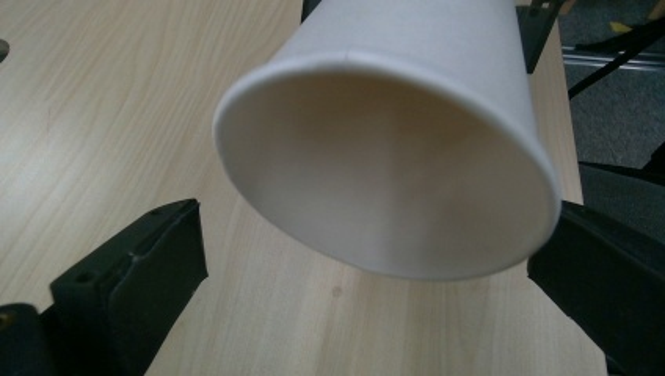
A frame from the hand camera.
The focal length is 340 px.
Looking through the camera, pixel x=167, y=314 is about 7.6 cm away.
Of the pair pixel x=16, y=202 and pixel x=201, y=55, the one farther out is pixel x=201, y=55.
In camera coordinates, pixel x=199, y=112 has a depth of 27.6 cm.
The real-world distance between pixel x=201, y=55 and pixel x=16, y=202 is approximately 18.1 cm.
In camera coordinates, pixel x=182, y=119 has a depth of 27.3 cm.
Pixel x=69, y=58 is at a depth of 30.7 cm.
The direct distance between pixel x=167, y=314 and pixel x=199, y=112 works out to 23.1 cm.
